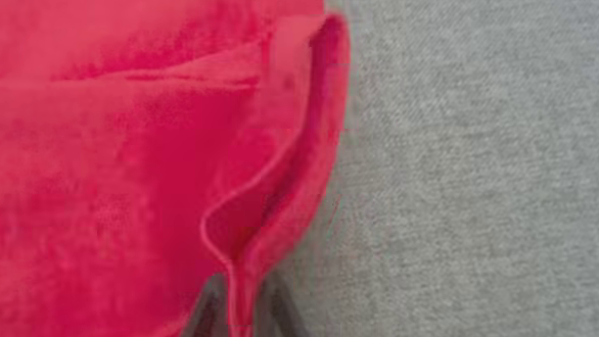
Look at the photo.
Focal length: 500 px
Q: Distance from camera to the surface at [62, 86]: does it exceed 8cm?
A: Yes
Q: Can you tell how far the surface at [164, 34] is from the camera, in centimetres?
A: I'd say 11.8cm.
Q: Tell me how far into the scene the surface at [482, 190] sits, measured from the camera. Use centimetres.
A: Somewhere near 10.6cm.
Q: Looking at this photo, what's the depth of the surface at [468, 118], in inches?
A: The camera is 4.4in from the surface at [468, 118].
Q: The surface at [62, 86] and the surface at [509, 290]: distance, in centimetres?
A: Best guess: 9.8cm.
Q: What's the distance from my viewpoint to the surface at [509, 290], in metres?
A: I'd say 0.097m.
